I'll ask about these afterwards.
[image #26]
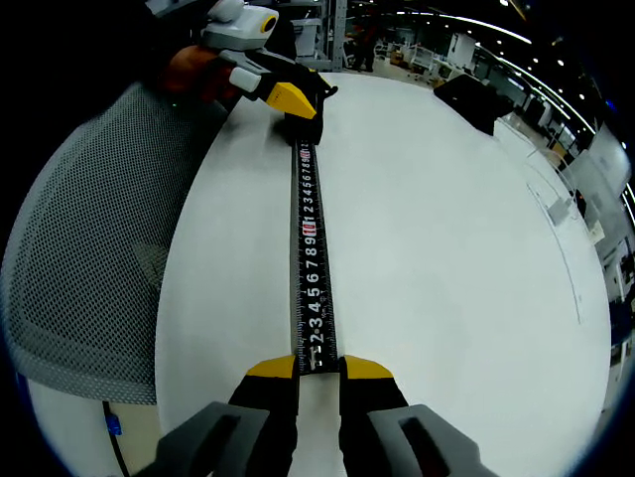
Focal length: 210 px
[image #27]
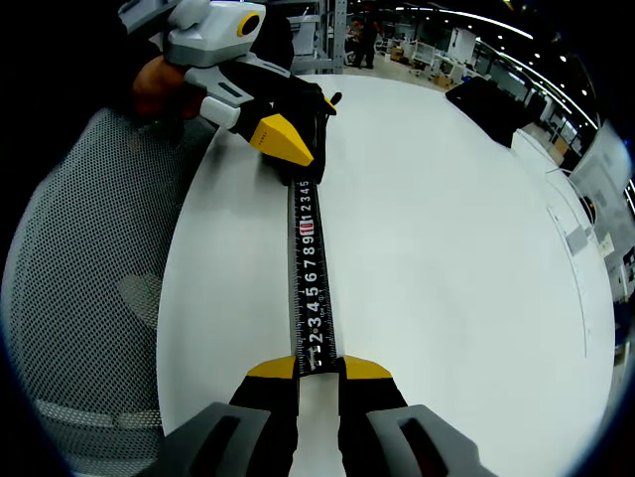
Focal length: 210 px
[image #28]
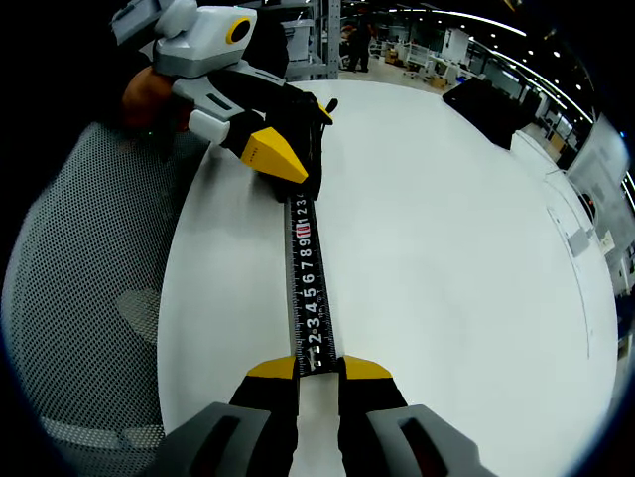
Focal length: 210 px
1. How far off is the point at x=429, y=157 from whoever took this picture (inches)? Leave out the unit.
8.6
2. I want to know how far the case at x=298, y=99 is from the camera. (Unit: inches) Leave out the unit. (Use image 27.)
5.9
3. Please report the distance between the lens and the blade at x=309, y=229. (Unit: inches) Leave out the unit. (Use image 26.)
6.2
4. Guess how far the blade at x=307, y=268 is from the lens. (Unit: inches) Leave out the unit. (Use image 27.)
5.2
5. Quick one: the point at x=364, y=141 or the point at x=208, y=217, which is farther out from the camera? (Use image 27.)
point at x=364, y=141
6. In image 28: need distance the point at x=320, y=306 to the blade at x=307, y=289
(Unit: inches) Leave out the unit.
0.5
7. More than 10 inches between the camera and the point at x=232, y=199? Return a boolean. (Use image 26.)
false
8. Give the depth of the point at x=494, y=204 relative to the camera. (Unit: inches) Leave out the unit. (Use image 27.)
7.4
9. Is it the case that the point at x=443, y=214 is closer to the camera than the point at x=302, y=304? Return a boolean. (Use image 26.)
false
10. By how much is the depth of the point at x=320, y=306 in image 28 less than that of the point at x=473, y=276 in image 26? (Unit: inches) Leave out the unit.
1.4
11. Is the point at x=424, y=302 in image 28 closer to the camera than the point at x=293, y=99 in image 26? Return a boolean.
true
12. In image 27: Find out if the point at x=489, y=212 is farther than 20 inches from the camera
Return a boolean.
false
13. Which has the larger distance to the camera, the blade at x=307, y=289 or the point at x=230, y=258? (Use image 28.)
point at x=230, y=258
